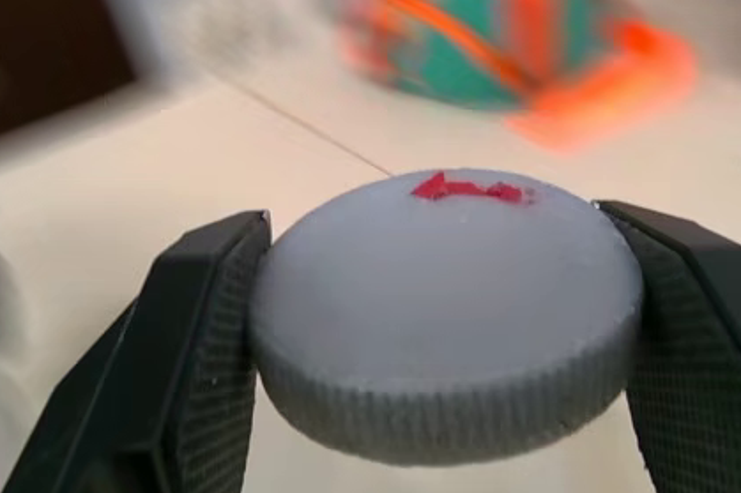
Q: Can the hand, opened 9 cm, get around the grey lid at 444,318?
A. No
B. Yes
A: B.
